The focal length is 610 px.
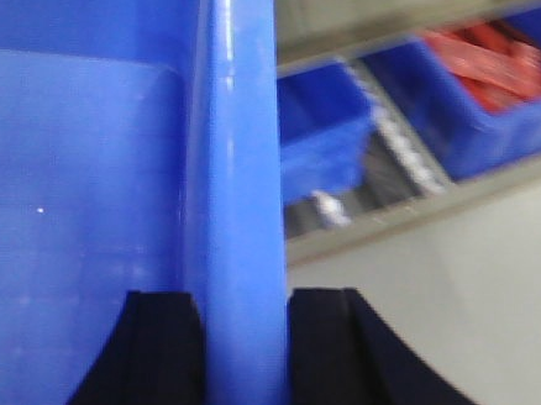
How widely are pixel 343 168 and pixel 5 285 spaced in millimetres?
804

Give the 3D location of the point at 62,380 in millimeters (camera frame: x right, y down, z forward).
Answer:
(-89, 77, 265)

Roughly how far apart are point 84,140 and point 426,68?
2.656 ft

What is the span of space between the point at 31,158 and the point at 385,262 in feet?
2.747

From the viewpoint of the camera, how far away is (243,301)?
11.5cm

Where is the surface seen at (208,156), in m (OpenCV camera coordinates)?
(-0.015, -0.011, 0.147)

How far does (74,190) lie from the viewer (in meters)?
0.298

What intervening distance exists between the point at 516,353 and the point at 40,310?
956 mm

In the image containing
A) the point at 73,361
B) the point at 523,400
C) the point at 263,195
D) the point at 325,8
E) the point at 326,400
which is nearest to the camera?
the point at 326,400

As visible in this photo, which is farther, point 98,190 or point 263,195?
point 98,190

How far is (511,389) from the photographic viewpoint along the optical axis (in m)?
1.048

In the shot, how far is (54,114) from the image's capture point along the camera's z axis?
311 mm

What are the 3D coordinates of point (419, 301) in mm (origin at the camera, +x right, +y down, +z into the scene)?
(250, 167, 1063)

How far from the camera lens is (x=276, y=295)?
0.115 metres

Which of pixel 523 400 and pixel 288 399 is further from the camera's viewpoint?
pixel 523 400

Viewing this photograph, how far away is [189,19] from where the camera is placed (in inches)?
11.99

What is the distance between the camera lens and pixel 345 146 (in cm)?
97.0

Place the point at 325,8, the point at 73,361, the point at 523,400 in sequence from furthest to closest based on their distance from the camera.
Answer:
the point at 523,400, the point at 325,8, the point at 73,361

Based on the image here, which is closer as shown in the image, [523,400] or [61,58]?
[61,58]

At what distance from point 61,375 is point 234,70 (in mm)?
178

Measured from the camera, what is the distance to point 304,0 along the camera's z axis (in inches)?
17.47

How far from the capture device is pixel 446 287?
1084mm

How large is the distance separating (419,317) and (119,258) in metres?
0.848
